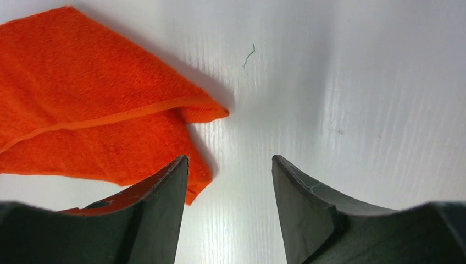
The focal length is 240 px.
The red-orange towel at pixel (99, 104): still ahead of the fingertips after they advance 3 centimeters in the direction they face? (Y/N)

Y

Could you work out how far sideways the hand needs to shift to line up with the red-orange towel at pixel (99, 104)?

0.097 meters to the left

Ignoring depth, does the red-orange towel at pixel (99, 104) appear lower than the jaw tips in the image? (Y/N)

N

